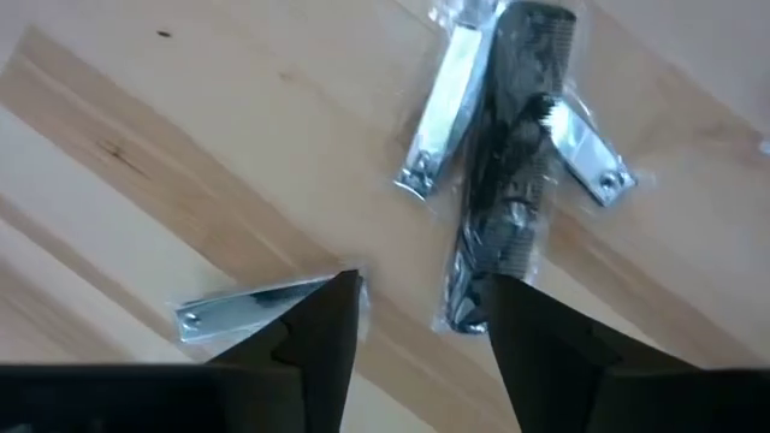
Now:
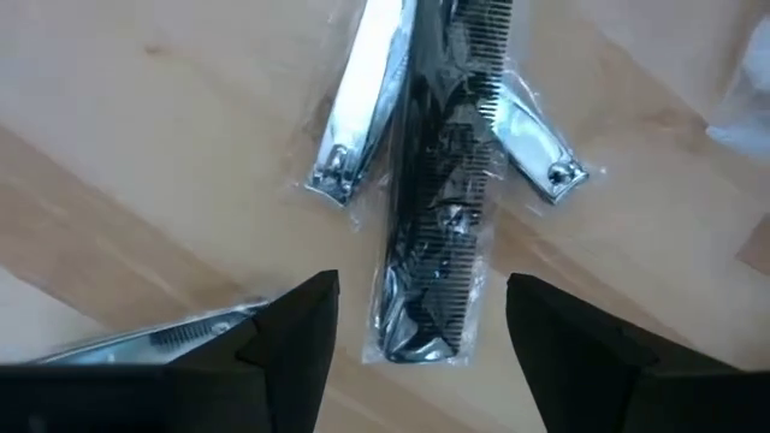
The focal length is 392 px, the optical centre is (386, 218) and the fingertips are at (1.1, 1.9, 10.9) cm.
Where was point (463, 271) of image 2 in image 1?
[520, 259]
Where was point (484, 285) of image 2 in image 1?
[538, 271]
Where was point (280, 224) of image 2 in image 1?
[373, 211]
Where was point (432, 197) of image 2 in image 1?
[497, 195]
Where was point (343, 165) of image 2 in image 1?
[426, 166]
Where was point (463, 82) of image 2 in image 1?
[528, 102]
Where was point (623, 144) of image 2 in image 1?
[675, 156]
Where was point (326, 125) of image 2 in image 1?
[414, 136]
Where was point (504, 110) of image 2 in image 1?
[564, 124]
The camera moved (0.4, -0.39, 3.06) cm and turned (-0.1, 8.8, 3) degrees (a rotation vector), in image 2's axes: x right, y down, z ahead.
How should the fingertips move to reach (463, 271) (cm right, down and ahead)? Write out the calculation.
In image 1: (520, 259)
Lens distortion: small
Corrected for the turn = (520, 259) rotated by (0.1, -8.8, -3) degrees = (457, 251)
Disparity in y = 251 − 271 = -20 px
Pixels from centre = 251 − 218 = 33 px
Depth = (focal length × move down − pixels from centre × move ahead) ÷ disparity = (392 × (-0.39) − 33 × 3.06) ÷ (-20) = (-152.88 − 100.98) ÷ (-20) = -253.86 ÷ (-20) = 12.7 cm
Right of the camera = (x − centre x) × depth ÷ focal length = (463 − 386) × 12.7 ÷ 392 = 2.5 cm
Down from the camera = (y − centre y) × depth ÷ focal length = (271 − 218) × 12.7 ÷ 392 = 1.7 cm
Offset = (right, down, depth) − fingertips = (2.5, 1.7, 12.7) − (1.1, 1.9, 10.9) = (1.4, -0.2, 1.8) cm
If I closed now, would that point be between the fingertips? no
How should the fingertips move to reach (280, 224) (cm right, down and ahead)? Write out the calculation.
In image 1: (373, 211)
Lens distortion: small
Corrected for the turn = (373, 211) rotated by (0.1, -8.8, -3) degrees = (312, 212)
Disparity in x = 312 − 280 = 32 px
Pixels from centre = 312 − 386 = -74 px
Depth = (focal length × move right − pixels from centre × move ahead) ÷ disparity = (392 × 0.4 − (-74) × 3.06) ÷ 32 = (156.8 − (-226.44)) ÷ 32 = 383.24 ÷ 32 = 12.0 cm
Right of the camera = (x − centre x) × depth ÷ focal length = (280 − 386) × 12.0 ÷ 392 = -3.2 cm
Down from the camera = (y − centre y) × depth ÷ focal length = (224 − 218) × 12.0 ÷ 392 = 0.2 cm
Offset = (right, down, depth) − fingertips = (-3.2, 0.2, 12.0) − (1.1, 1.9, 10.9) = (-4.3, -1.7, 1.1) cm
If I closed now, would that point be between the fingertips? no
